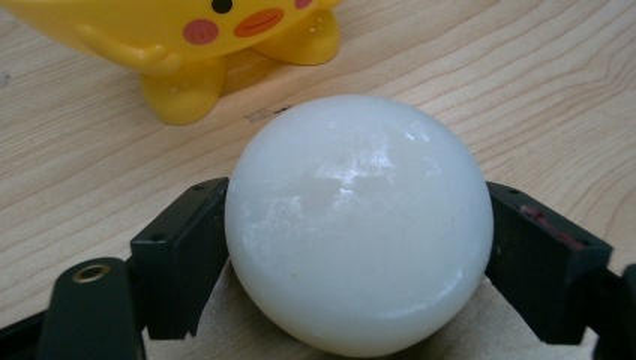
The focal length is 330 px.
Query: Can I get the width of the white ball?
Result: 6.2 cm.
